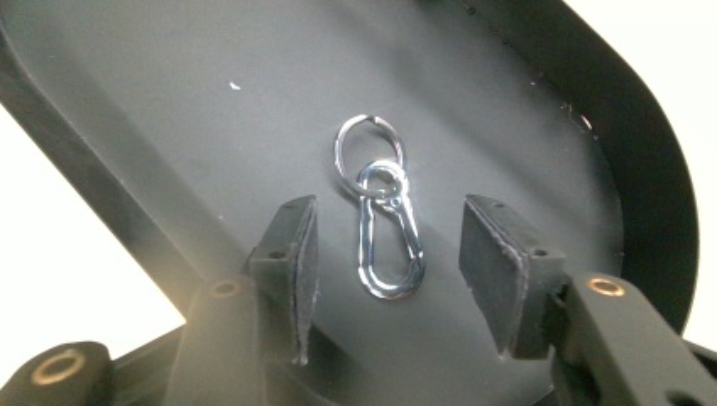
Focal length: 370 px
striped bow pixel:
not visible
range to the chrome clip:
5 inches
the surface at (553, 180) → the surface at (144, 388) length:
6 inches
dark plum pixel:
not in this picture
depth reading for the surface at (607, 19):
6 inches
